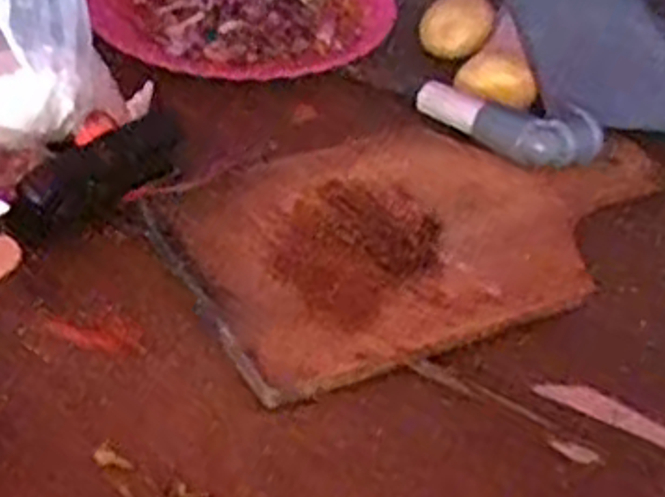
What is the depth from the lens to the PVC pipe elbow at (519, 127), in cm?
65.6
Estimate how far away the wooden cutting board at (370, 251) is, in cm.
60.5
